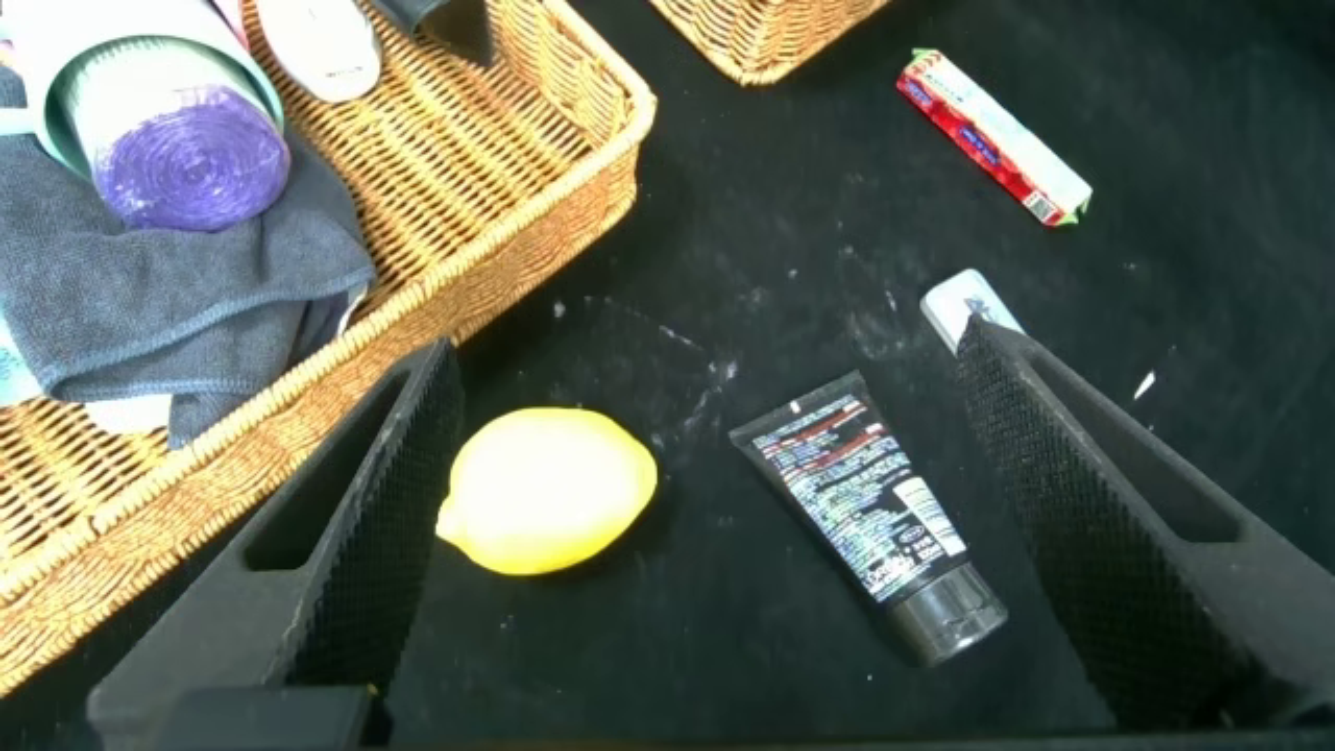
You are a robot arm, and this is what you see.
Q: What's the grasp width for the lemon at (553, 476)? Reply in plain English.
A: Edge to edge, the lemon at (553, 476) spans 66mm.
